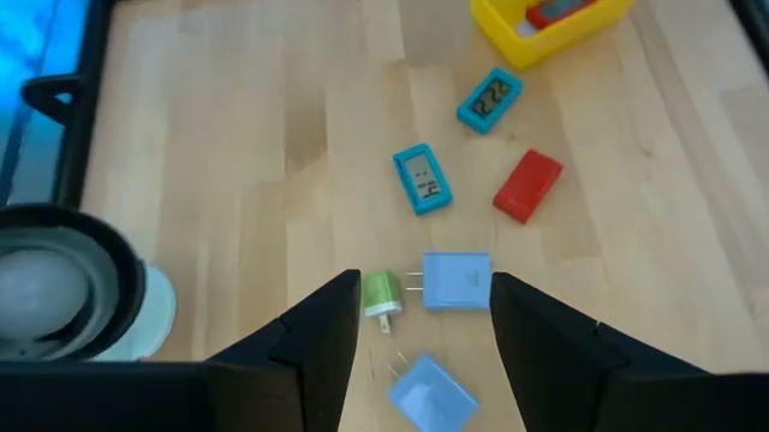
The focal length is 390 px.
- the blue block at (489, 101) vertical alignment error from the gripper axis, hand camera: up by 3.5cm
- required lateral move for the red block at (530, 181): right
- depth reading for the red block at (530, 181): 34.3cm
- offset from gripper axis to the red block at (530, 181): right by 11.5cm, down by 3.0cm
